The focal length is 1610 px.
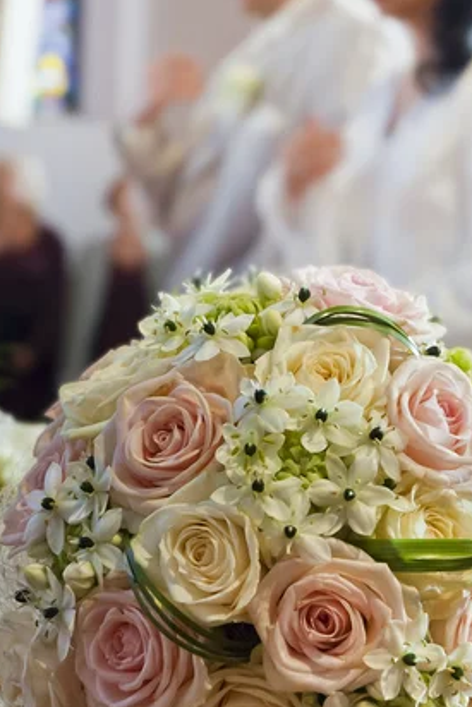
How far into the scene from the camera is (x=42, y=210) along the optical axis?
5.50 metres

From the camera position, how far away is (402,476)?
0.96 metres

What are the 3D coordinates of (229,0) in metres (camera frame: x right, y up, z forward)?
(-0.02, 1.13, 5.13)

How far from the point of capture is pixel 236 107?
5.10 metres

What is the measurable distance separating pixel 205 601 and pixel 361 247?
375 centimetres

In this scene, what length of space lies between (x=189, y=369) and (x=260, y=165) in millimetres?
4068

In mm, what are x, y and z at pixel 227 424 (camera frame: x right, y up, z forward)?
(-5, -42, 957)

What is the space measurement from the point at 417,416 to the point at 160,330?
190 millimetres

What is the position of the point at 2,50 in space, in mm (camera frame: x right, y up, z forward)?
(-808, 1048, 5560)

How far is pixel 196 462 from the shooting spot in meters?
0.96

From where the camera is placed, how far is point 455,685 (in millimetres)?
942

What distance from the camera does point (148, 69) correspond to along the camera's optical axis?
17.5ft

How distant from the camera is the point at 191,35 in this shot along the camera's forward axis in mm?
5232

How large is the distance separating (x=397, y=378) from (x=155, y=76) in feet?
14.6

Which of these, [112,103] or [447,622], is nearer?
[447,622]

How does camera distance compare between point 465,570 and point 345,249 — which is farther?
point 345,249

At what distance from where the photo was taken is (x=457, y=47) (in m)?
4.46

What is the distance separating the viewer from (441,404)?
98 centimetres

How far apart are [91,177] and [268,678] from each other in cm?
457

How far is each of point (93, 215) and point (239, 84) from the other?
708 millimetres

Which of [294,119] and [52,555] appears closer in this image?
[52,555]
